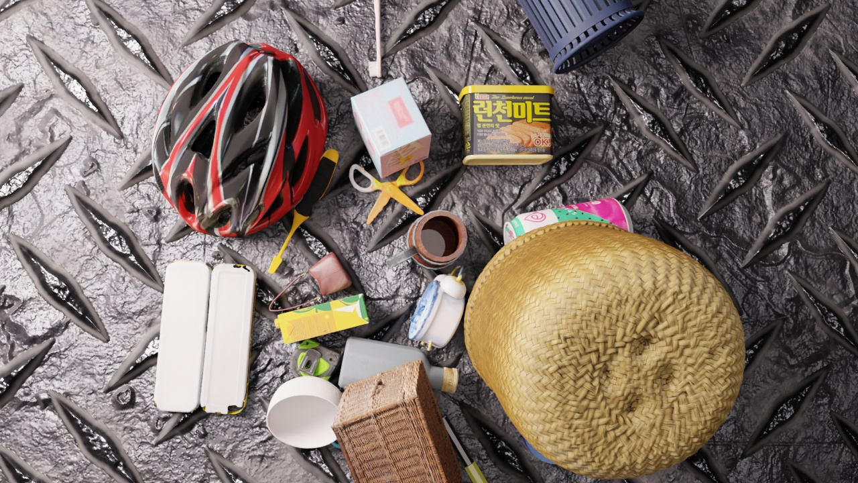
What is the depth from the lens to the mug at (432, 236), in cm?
84.0
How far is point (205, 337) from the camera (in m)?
0.84
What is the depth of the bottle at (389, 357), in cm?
85.9
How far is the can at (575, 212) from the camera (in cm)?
86.9
